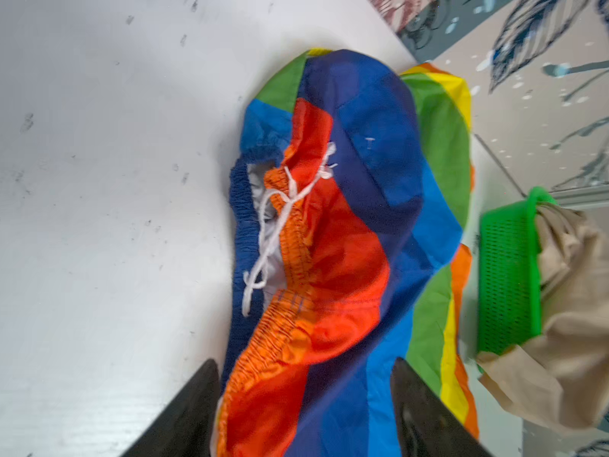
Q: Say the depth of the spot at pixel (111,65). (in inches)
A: Approx. 7.6 in.
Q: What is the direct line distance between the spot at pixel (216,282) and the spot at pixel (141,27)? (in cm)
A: Approx. 20.8 cm.
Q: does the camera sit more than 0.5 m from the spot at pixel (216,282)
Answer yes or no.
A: No.
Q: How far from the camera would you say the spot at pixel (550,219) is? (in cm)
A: Approx. 42.2 cm.
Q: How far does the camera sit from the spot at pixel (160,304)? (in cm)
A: Approx. 20.3 cm.
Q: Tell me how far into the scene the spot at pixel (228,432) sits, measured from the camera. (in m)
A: Approx. 0.191 m.
